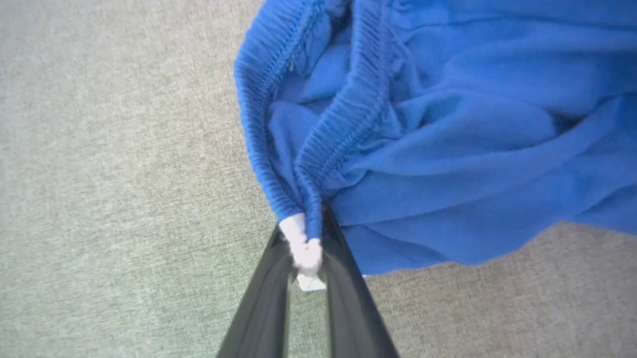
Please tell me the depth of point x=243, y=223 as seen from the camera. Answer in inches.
approx. 4.5 inches

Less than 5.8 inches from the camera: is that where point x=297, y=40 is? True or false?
true

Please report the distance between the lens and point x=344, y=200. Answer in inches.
approx. 4.0 inches

